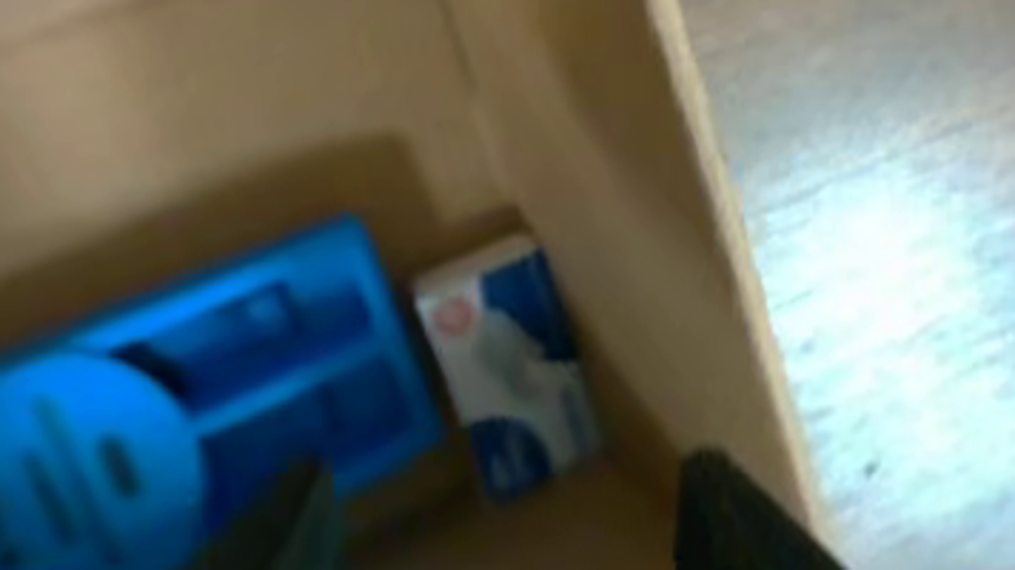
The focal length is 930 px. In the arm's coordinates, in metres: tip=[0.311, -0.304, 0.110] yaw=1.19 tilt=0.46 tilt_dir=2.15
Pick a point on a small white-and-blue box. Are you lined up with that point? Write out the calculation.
Small white-and-blue box: at (488, 297)
Spot straight below the gripper: (378, 290)
Error right in the picture ≈ 0.025 m
Error up in the picture ≈ -0.003 m
Picture right, in the arm's axes = (cos(yaw), sin(yaw)) = (cos(1.19), sin(1.19)) = (0.372, 0.928)
Picture up, in the arm's axes = (-sin(yaw), cos(yaw)) = (-0.928, 0.372)
Move = error right · picture right + error up · picture up = 0.025 · (0.372, 0.928) + (-0.003) · (-0.928, 0.372) = (0.012, 0.022) m
Goal = tip + move = (0.311, -0.304) + (0.012, 0.022) = (0.323, -0.282) m
Distance to move = √(0.012² + 0.022²) = 0.025 m
Lined up (within 0.02 m)? 0.025 ≥ 0.02, so no
